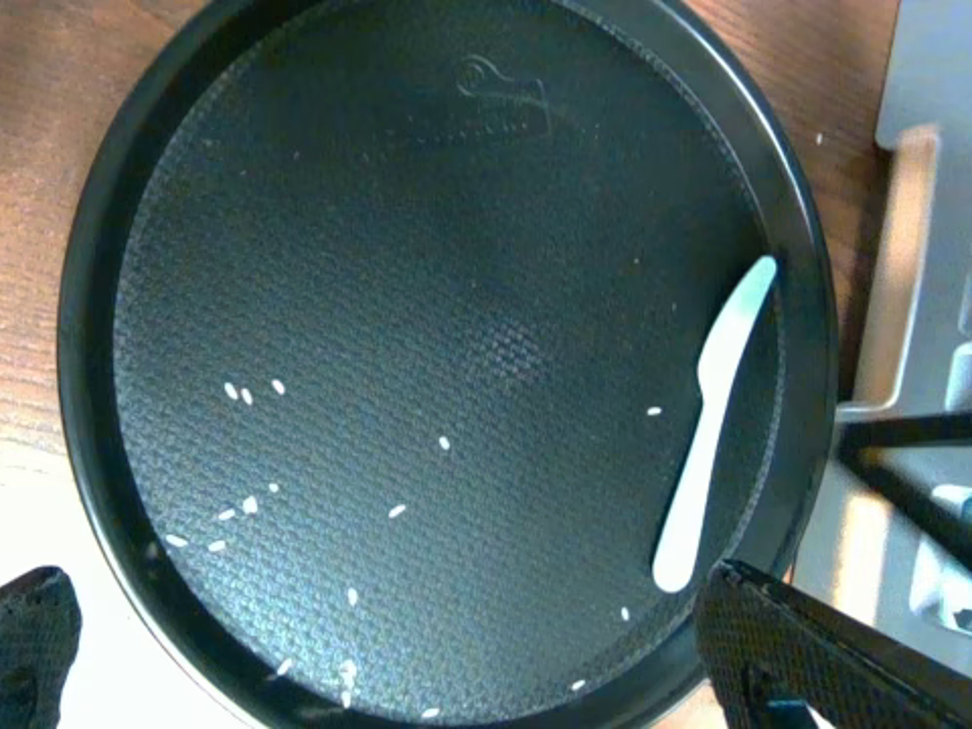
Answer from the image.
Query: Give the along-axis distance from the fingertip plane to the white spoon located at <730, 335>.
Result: 9.1 in
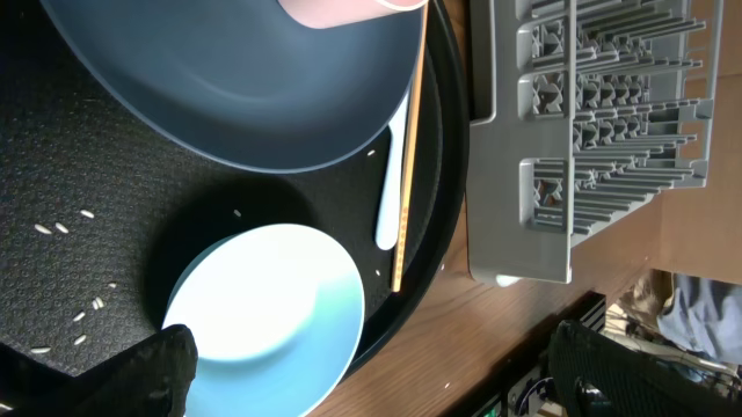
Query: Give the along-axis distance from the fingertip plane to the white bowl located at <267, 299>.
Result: 5.0 in
